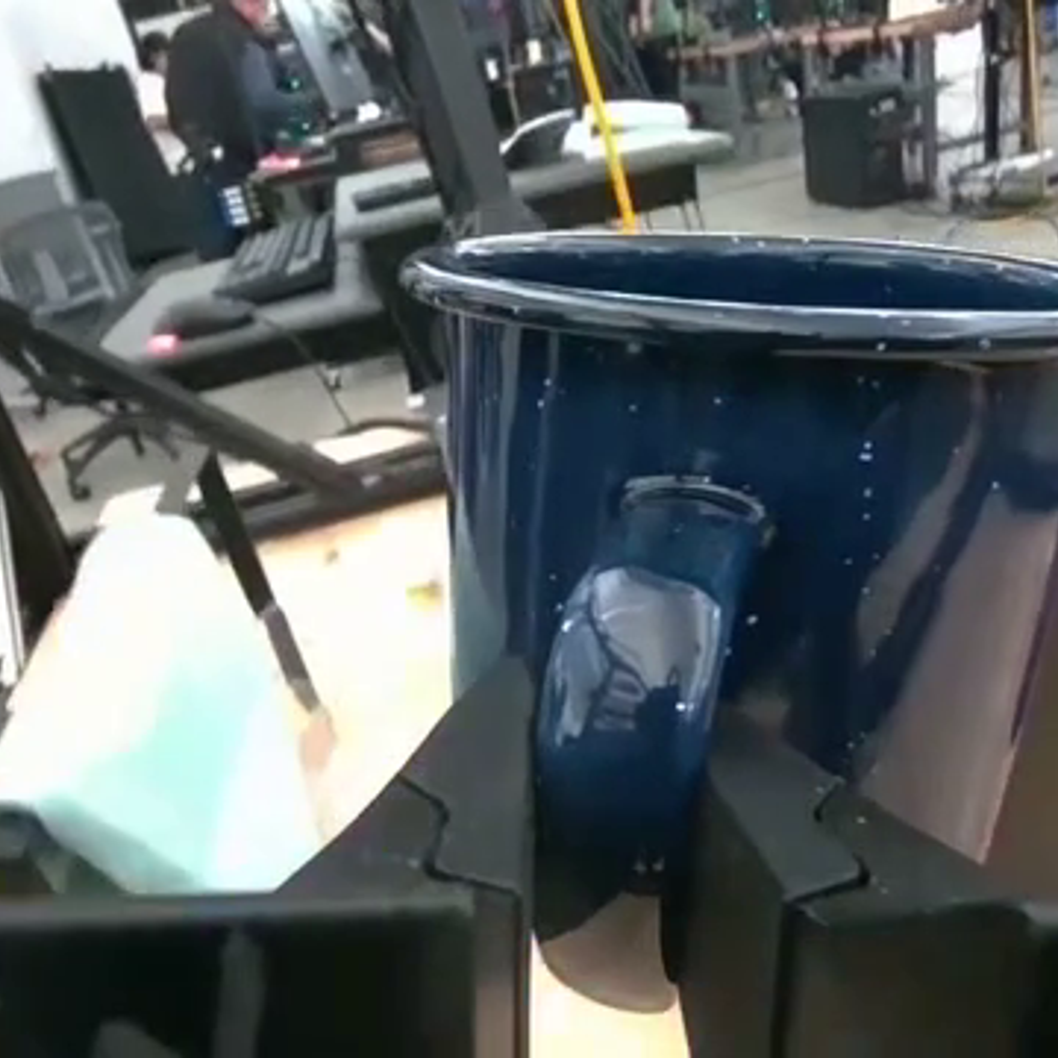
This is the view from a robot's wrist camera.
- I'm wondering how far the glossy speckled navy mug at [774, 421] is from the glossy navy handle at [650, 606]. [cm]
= 2.4
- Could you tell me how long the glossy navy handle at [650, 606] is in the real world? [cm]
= 4.0
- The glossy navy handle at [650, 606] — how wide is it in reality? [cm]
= 1.5
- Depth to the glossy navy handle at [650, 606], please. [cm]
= 8.5
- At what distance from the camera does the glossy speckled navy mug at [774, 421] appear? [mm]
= 94
